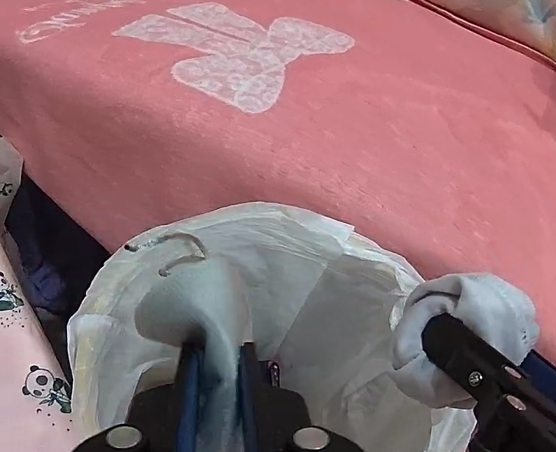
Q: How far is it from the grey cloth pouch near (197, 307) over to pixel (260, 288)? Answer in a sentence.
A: In the real scene, the grey cloth pouch near (197, 307) and pixel (260, 288) are separated by 10.1 inches, point to point.
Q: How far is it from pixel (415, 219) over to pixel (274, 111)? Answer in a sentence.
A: In the real scene, pixel (415, 219) and pixel (274, 111) are separated by 6.2 inches, point to point.
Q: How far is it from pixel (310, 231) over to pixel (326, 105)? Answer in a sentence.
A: In the real scene, pixel (310, 231) and pixel (326, 105) are separated by 6.1 inches, point to point.
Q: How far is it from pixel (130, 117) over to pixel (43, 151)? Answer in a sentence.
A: In the real scene, pixel (130, 117) and pixel (43, 151) are separated by 7.3 inches, point to point.
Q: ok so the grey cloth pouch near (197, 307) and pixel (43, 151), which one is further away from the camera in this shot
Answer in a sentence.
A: Checking the grey cloth pouch near (197, 307) against pixel (43, 151), the farther from the camera turns out to be pixel (43, 151).
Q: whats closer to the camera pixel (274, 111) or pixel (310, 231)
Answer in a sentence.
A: Between pixel (274, 111) and pixel (310, 231), the one more in the foreground is pixel (310, 231).
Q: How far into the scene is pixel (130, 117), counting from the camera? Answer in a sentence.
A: The distance between the lens and pixel (130, 117) is 14.8 inches.
